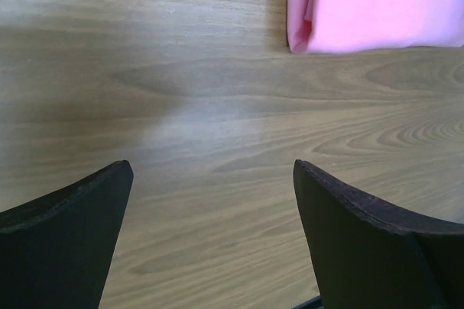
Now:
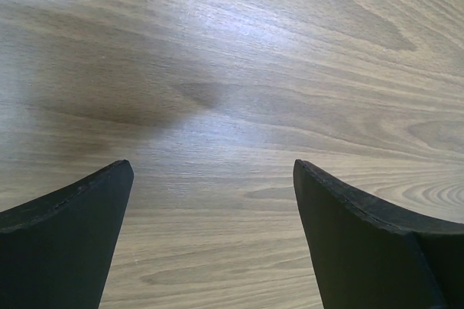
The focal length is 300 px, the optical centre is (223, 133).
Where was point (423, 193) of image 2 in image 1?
[398, 136]
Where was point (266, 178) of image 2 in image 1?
[231, 150]
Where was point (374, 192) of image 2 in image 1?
[348, 144]
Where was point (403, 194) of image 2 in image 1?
[377, 140]
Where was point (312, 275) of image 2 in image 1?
[304, 237]
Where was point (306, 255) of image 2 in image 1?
[294, 219]
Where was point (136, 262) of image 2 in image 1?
[120, 255]
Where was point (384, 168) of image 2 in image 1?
[351, 118]
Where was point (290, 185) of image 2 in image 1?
[258, 153]
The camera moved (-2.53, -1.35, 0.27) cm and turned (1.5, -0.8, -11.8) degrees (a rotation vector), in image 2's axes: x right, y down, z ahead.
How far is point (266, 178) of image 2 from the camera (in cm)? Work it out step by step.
Match in image 1: (231, 150)
Lens distortion: small
With the camera's turn undone = (231, 150) rotated by (-1.5, 0.8, 11.8) degrees = (231, 160)
Disparity in x = 231 − 266 = -35 px
Pixels from centre = 231 − 223 = 8 px
Depth = (focal length × move right − pixels from centre × move ahead) ÷ disparity = (300 × (-2.53) − 8 × 0.27) ÷ (-35) = (-759 − 2.16) ÷ (-35) = -761.16 ÷ (-35) = 21.7 cm
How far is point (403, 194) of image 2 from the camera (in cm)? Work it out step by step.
Match in image 1: (377, 140)
Lens distortion: small
With the camera's turn undone = (377, 140) rotated by (-1.5, 0.8, 11.8) degrees = (377, 180)
Disparity in x = 377 − 403 = -26 px
Pixels from centre = 377 − 223 = 154 px
Depth = (focal length × move right − pixels from centre × move ahead) ÷ disparity = (300 × (-2.53) − 154 × 0.27) ÷ (-26) = (-759 − 41.58) ÷ (-26) = -800.58 ÷ (-26) = 30.8 cm
